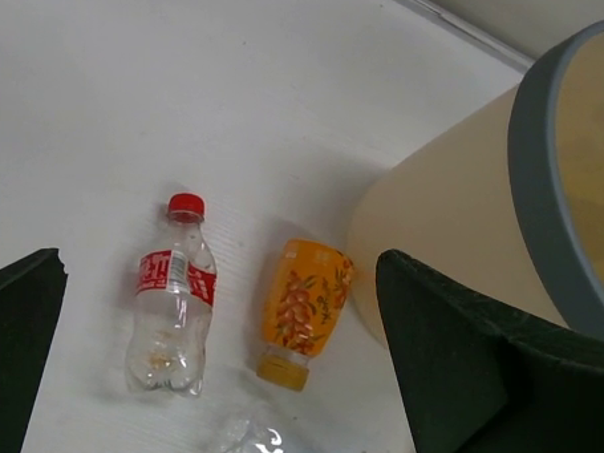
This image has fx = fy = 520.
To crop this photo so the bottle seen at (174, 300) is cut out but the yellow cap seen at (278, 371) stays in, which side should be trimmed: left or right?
left
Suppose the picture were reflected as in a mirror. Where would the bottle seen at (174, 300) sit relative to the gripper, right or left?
right
